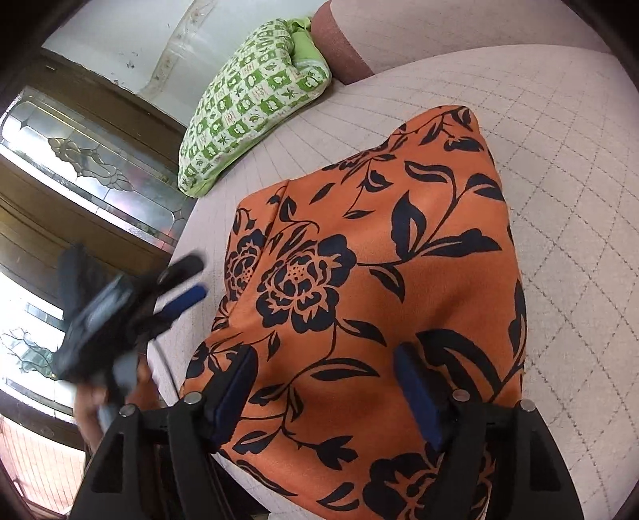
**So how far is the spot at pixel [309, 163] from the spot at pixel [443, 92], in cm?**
That's roughly 21.5 centimeters.

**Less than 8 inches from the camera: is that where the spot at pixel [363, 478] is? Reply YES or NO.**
YES

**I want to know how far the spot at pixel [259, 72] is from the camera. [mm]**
Looks like 358 millimeters.

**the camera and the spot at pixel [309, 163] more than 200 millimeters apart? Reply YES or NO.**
YES

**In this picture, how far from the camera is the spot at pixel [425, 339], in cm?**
9.7 centimeters from the camera.

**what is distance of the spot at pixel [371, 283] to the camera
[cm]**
Close to 12.0 centimeters.

